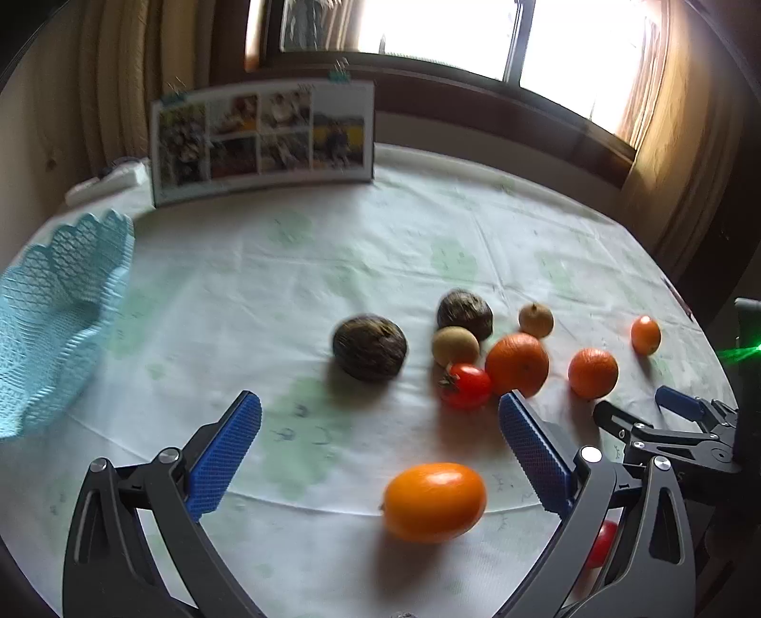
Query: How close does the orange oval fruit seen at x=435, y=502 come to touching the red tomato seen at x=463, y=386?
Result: roughly 0.041 m
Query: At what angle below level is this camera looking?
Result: roughly 45 degrees
